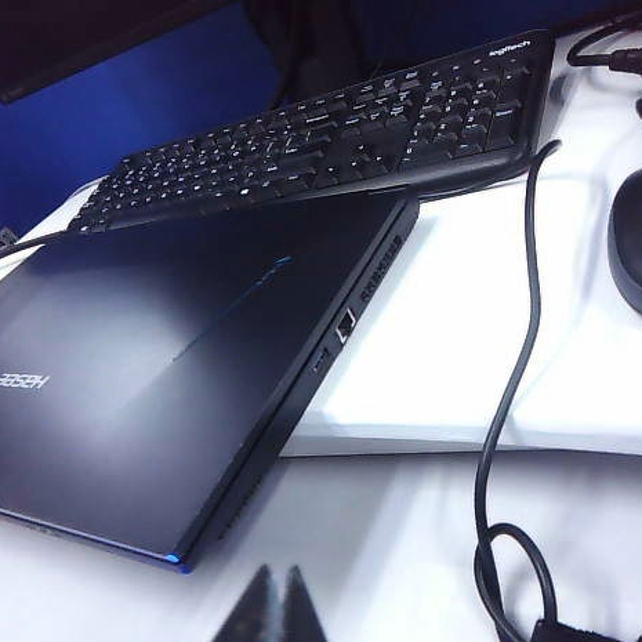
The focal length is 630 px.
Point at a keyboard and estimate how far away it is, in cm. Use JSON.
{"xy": [449, 123], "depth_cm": 41.1}
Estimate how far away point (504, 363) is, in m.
0.252
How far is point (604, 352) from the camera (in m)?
0.236
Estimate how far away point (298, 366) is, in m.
0.271
